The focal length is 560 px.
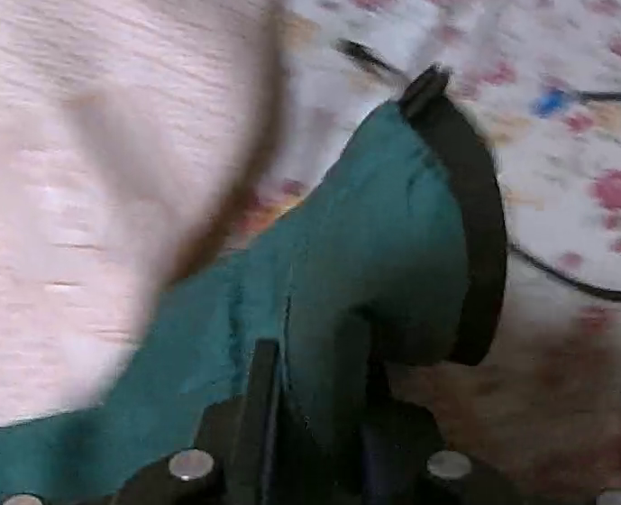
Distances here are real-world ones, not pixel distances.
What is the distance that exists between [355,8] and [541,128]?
150 millimetres

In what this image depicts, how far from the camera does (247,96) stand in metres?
0.291

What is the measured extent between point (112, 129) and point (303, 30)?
13.7cm

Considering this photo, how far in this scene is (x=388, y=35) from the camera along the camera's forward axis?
1.124 ft

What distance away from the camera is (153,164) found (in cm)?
27.3

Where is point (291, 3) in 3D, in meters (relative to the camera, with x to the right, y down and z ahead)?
(-0.012, -0.155, 0.321)

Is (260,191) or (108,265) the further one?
(260,191)

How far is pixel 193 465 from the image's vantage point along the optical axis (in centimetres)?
7.8

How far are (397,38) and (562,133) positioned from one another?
143 millimetres

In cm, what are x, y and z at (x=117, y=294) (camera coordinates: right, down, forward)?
(-9.5, 2.1, 26.2)

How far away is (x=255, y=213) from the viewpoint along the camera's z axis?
0.320m

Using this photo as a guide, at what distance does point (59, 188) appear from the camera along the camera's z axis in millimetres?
261

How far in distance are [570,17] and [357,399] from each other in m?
0.320

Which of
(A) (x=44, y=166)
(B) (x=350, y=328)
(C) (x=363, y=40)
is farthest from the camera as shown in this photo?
(C) (x=363, y=40)

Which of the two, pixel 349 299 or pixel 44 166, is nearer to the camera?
pixel 349 299

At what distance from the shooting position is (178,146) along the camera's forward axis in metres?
0.279

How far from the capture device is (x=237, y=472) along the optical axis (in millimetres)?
80

